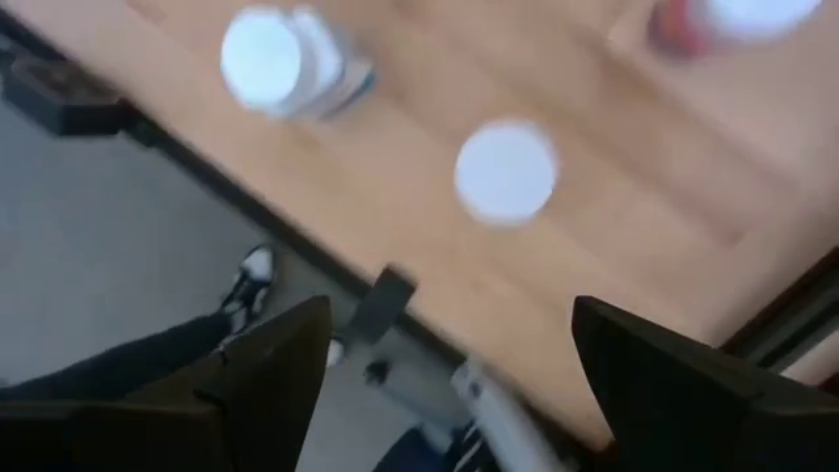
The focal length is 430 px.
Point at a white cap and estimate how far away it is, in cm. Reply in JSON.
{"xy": [507, 161], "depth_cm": 18.3}
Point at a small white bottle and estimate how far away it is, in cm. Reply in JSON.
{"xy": [295, 70], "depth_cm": 18.2}
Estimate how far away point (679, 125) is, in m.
0.225
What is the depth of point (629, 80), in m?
0.225
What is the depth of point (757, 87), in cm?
21.3
